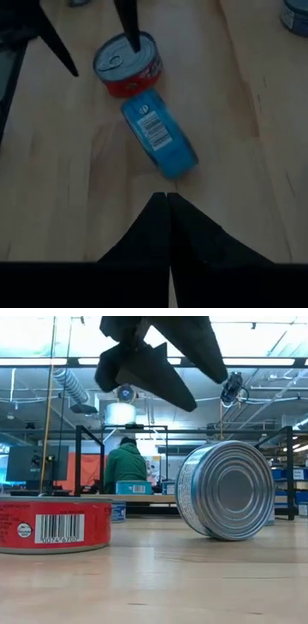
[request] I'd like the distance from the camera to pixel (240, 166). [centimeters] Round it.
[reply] Roughly 27 cm.
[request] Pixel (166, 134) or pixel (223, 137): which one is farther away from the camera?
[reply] Pixel (223, 137).
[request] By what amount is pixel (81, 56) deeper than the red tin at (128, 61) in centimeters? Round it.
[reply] Roughly 8 cm.
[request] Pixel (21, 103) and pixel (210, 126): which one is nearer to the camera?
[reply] Pixel (210, 126).
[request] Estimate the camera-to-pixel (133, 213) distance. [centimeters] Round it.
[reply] Roughly 28 cm.
